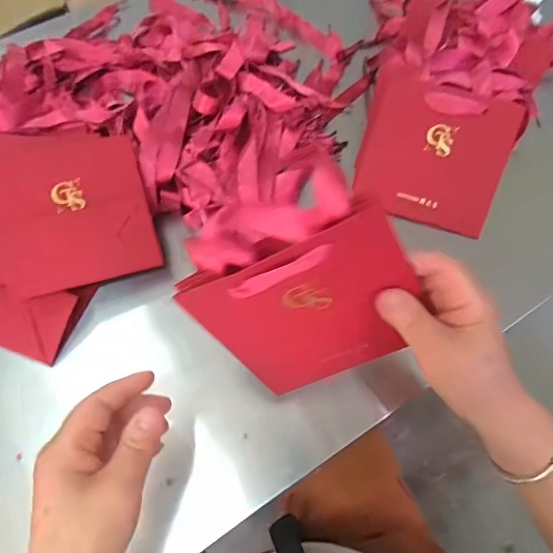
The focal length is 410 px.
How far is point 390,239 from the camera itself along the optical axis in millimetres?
246

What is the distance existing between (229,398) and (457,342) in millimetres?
283

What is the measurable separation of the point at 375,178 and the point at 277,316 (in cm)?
24.4

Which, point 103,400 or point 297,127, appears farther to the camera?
point 297,127

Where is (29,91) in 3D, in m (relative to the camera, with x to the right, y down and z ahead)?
(-0.293, -0.219, 0.491)

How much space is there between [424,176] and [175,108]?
28.5cm

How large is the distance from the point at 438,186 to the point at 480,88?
0.116 m

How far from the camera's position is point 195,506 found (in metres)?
0.421

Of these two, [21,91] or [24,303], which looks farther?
[21,91]

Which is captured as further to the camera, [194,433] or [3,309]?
[194,433]

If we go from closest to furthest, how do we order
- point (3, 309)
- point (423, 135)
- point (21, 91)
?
point (3, 309), point (423, 135), point (21, 91)

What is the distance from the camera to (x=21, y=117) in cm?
47.8

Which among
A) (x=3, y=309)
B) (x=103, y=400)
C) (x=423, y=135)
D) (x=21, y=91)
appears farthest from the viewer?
(x=21, y=91)

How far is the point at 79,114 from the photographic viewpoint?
490 millimetres

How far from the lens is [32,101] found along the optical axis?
489 mm

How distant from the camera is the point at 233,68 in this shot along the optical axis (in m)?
0.482

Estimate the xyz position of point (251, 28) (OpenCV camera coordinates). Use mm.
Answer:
(-32, -318, 532)

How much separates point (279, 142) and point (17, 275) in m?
0.298

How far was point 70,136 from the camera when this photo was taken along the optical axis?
1.549 ft

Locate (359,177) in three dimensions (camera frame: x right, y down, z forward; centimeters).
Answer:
(9.3, -11.2, 46.7)

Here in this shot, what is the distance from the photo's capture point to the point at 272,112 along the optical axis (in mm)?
466

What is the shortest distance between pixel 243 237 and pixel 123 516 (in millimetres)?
171

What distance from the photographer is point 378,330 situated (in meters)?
0.298
